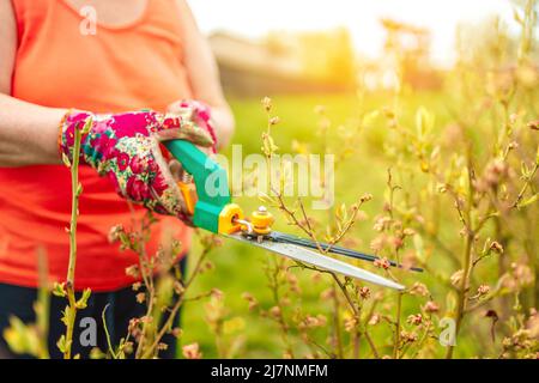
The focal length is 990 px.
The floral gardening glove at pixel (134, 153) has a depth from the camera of 1142 millimetres.
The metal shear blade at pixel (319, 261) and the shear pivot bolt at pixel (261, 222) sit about 101 millimetres from each other.
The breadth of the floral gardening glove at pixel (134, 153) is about 102 millimetres.
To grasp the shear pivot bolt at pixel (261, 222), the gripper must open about 26 millimetres.
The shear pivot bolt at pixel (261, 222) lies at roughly 1092 millimetres from the camera.
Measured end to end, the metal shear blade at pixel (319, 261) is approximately 192 millimetres.
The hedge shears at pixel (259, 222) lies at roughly 1092 millimetres from the camera.
